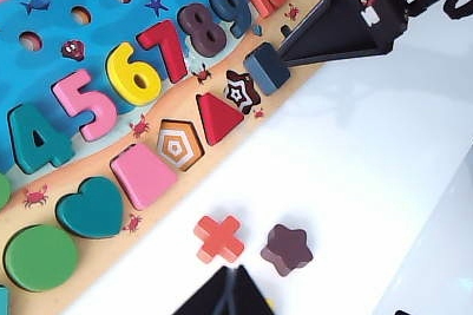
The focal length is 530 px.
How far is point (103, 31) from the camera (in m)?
0.379
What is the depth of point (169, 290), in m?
0.365
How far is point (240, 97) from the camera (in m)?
0.452
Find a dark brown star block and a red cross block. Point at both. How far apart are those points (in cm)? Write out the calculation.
Dark brown star block: pixel (287, 250), depth ≈ 40.7 cm
Red cross block: pixel (218, 236), depth ≈ 38.8 cm
Gap across the image ≈ 5.2 cm
Depth gap = 40.7 − 38.8 = 1.9 cm
Straight-line distance = √(gap across the image² + depth gap²) = √(5.2² + 1.9²) = 5.5 cm
